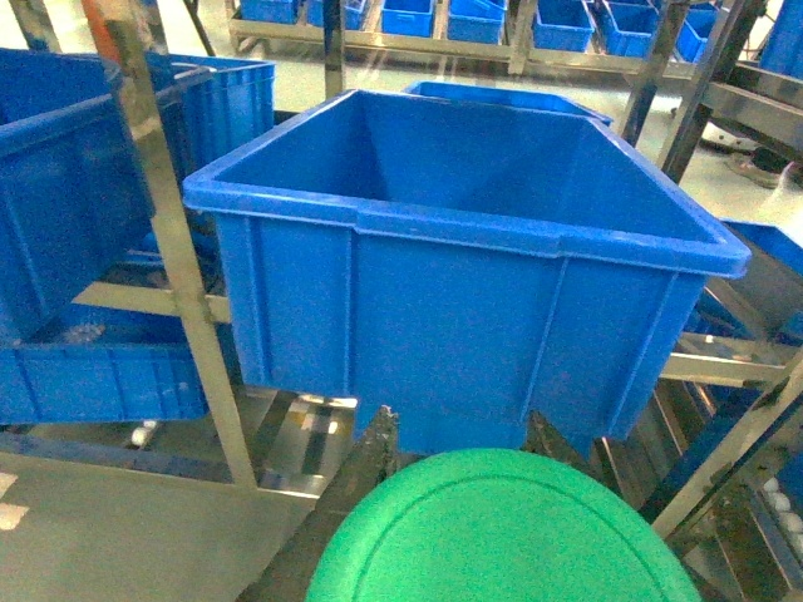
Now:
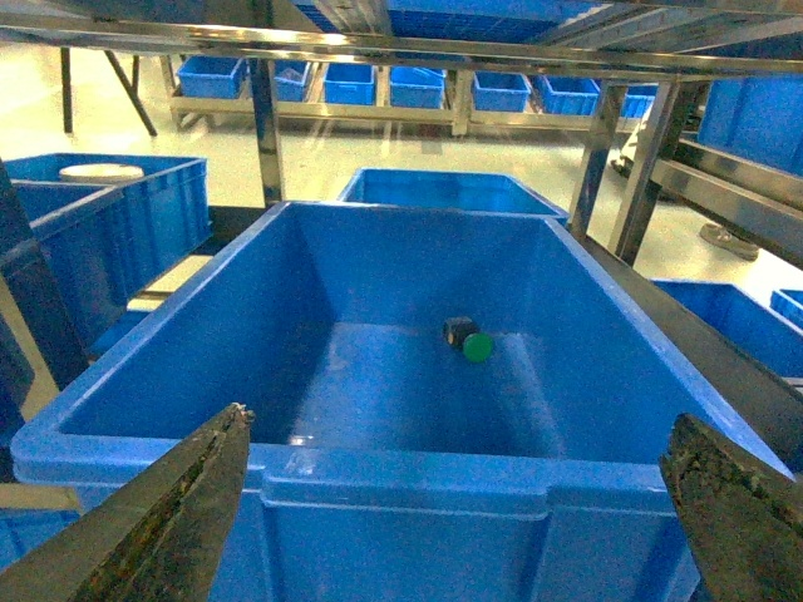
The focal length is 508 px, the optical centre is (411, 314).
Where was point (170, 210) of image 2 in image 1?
[243, 105]
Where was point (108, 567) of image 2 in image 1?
on the gripper
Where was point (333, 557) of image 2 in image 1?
[397, 297]
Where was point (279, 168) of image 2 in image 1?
[342, 75]
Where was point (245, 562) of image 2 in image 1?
[333, 297]
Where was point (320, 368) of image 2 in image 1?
hidden
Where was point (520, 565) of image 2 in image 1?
[535, 313]
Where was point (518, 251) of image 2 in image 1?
[562, 150]
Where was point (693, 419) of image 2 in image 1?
on the gripper
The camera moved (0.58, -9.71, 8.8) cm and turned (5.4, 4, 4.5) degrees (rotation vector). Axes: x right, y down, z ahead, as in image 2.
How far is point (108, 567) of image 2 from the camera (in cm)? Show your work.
In image 1: it moves with the camera, so can't triangulate
Estimated depth ≈ 6.2 cm
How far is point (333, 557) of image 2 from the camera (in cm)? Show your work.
In image 1: (397, 297)
Lens distortion: small
With the camera's turn undone = (397, 297) rotated by (-5.4, -4, -4.5) degrees = (362, 347)
Shift in y = 347 − 557 = -210 px
Pixels from centre = 347 − 314 = 33 px
Depth = (focal length × move down − pixels from centre × move ahead) ÷ shift = (508 × (-9.71) − 33 × 8.8) ÷ (-210) = (-4932.68 − 290.4) ÷ (-210) = -5223.08 ÷ (-210) = 24.9 cm
